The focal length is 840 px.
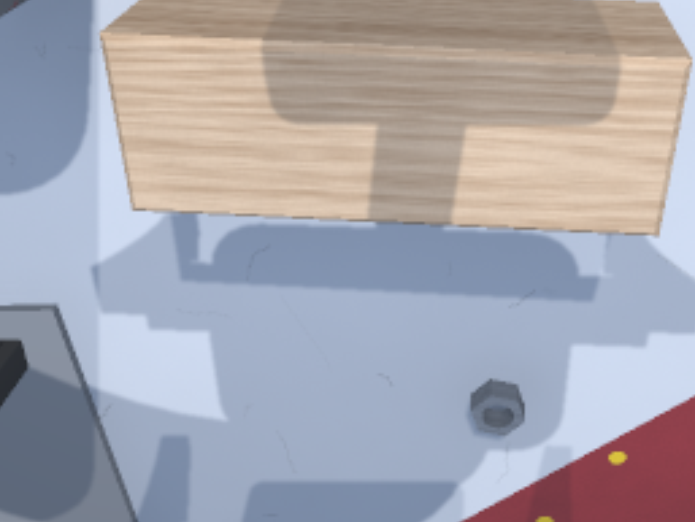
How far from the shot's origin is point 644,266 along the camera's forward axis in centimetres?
19.6

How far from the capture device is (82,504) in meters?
0.267

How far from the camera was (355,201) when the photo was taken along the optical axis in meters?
0.156

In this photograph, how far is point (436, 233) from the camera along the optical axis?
0.655ft

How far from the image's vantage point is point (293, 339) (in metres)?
0.224

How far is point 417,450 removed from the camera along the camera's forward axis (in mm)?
240

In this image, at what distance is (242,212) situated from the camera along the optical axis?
0.161m

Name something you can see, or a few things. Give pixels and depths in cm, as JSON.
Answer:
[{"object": "tile", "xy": [20, 458], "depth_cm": 25.8}, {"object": "block", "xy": [398, 106], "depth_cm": 14.4}, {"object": "nut", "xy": [501, 417], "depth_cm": 22.5}]

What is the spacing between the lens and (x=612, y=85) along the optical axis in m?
0.136

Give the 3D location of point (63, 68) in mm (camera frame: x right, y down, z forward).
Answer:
(-61, -42, 190)
